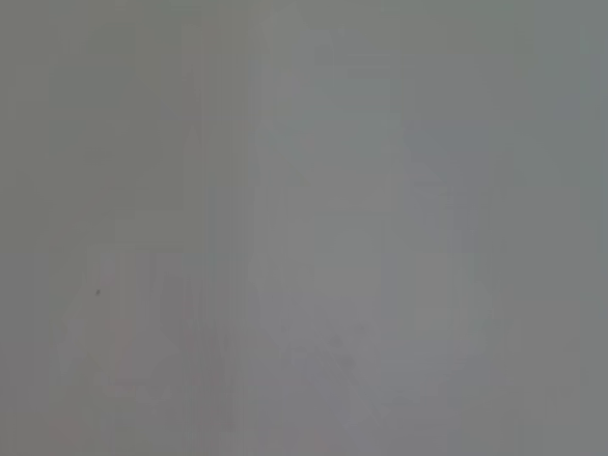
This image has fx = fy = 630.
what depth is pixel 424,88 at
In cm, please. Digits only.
33.7
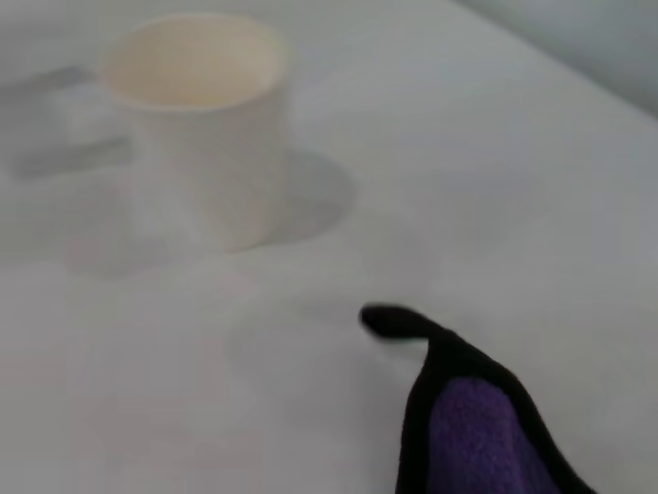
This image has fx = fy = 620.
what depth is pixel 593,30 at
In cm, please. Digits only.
34.9
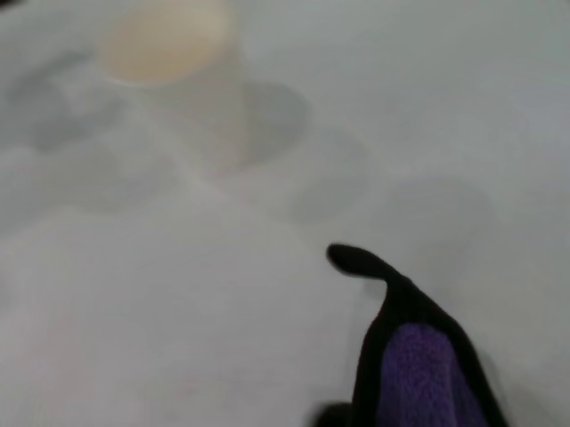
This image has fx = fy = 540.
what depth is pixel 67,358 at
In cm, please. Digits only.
25.2
